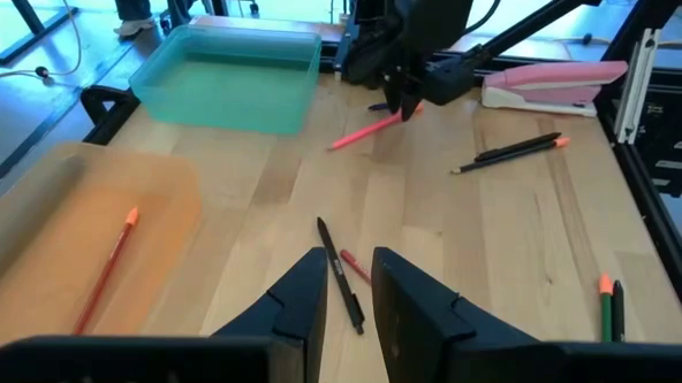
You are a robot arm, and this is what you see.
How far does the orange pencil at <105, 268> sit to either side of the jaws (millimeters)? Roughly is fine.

244 mm to the left

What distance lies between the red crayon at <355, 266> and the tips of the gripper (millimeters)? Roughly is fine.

303 mm

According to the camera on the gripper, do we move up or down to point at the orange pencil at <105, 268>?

down

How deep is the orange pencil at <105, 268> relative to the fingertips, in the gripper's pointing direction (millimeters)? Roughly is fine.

262 mm

